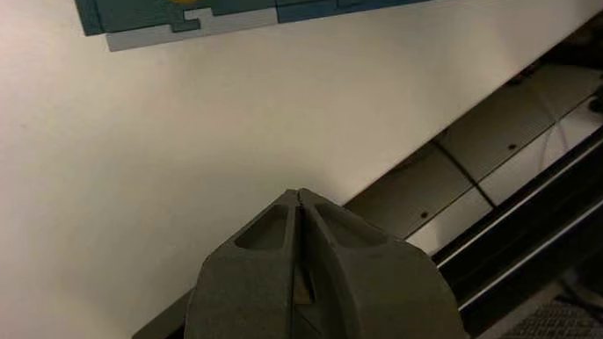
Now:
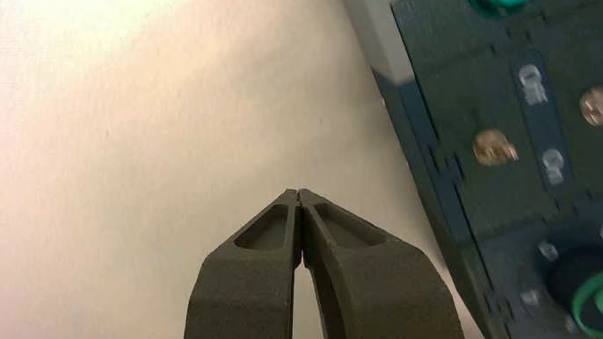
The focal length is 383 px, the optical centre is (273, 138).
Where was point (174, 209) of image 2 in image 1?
out of view
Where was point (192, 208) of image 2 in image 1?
out of view
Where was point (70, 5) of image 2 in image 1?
out of view
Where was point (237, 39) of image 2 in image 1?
out of view
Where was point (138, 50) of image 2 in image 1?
out of view
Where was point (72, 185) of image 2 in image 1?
out of view
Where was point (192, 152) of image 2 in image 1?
out of view
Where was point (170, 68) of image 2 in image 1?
out of view
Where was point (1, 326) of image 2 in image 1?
out of view
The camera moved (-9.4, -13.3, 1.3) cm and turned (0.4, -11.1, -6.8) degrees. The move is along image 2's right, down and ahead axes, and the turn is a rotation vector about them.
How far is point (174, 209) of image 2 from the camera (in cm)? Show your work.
Match in image 1: out of view, so can't triangulate
Estimated depth ~ 32.0 cm
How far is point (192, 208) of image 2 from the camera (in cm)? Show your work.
Match in image 1: out of view, so can't triangulate
Estimated depth ~ 31.9 cm
